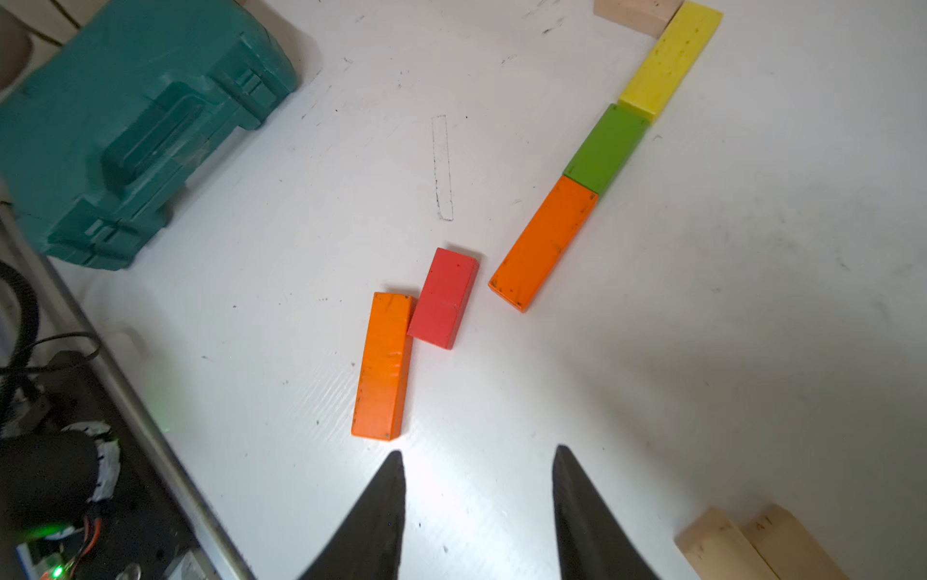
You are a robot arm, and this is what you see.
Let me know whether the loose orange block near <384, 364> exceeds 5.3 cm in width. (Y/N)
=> N
